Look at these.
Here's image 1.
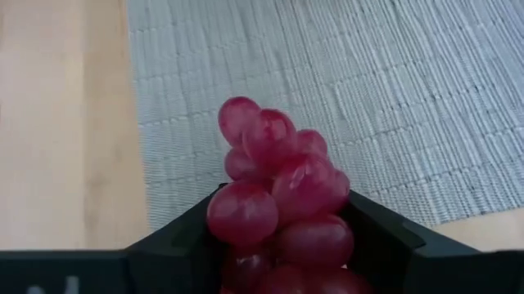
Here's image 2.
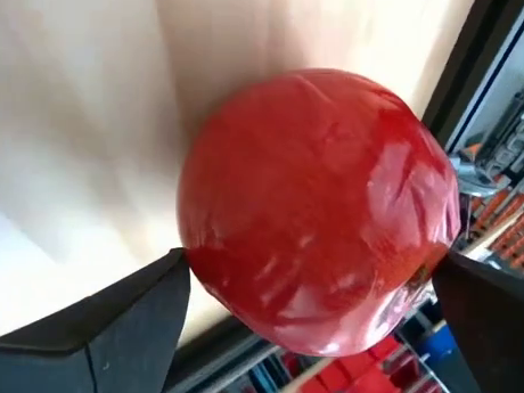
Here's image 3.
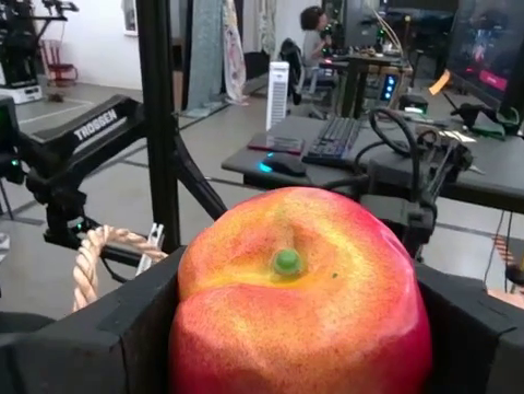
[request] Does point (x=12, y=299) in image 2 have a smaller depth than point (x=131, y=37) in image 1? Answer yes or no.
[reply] yes
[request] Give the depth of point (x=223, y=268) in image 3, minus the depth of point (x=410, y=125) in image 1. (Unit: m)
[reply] -0.037
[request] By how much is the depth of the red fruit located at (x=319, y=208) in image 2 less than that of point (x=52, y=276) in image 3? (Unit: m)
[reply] 1.704
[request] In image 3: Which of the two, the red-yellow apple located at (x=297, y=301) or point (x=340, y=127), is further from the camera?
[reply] point (x=340, y=127)
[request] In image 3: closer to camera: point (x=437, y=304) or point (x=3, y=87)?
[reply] point (x=437, y=304)
